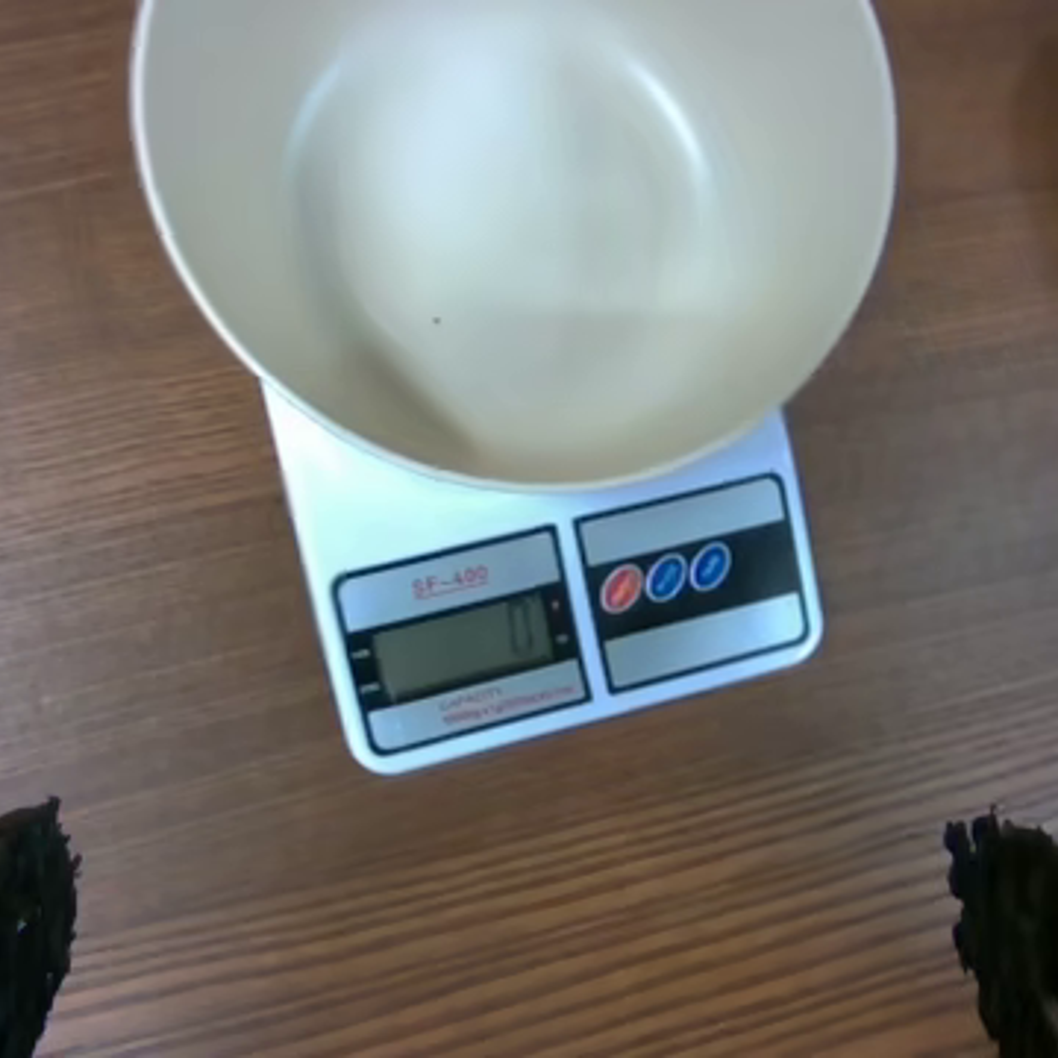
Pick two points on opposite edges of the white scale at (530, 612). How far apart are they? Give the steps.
Physical size ≈ 15.1 cm
Opposite edges: (309, 588), (795, 475)
Apparent size = sqrt((795 - 309)^2 + (588 - 475)^2) = 499 px
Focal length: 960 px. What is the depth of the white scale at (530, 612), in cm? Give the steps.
Depth = focal length * physical size / apparent size = 960 * 15.1 / 499 = 29.1 cm
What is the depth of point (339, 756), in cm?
29.3
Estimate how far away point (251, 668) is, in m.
0.290
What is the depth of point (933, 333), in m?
0.331
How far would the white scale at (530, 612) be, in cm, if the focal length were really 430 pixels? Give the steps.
Depth = focal length * physical size / apparent size = 430 * 15.1 / 499 = 13.0 cm
